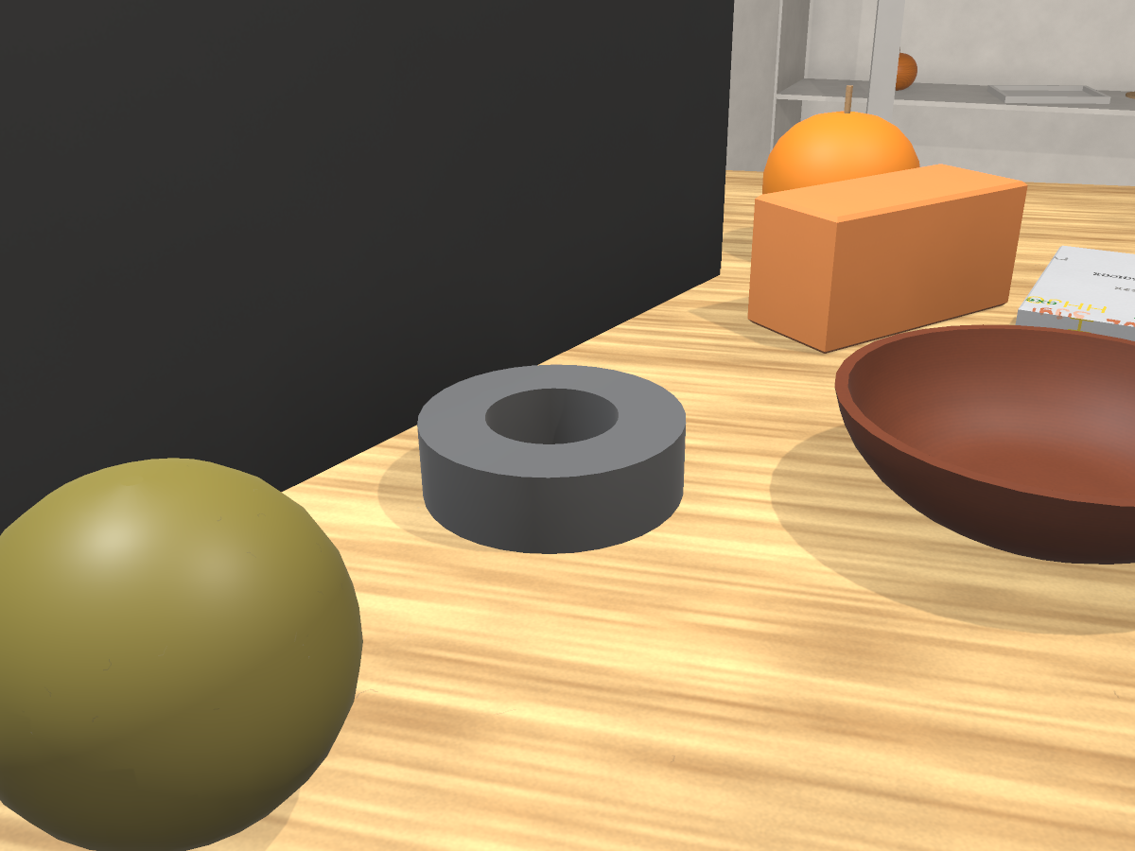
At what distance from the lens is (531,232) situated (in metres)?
0.315

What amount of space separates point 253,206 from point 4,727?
0.436 ft

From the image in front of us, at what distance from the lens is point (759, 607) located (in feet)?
0.705

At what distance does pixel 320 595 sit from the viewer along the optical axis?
149mm

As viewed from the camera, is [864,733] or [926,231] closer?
[864,733]

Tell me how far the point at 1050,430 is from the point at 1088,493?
28mm

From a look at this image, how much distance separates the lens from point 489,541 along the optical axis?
236 millimetres

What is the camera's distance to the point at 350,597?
15.9cm

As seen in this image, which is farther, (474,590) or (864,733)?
(474,590)

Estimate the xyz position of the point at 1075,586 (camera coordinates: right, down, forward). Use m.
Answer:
(0.105, 0.033, 0.220)

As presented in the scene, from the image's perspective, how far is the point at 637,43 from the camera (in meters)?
0.334

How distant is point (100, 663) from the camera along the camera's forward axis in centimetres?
13.0

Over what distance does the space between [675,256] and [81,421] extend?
0.228m

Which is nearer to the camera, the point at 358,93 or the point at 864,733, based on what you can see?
the point at 864,733

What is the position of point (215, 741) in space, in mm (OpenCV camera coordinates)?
(-45, 40, 135)

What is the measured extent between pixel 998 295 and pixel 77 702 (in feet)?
1.089

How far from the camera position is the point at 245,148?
22.9 cm
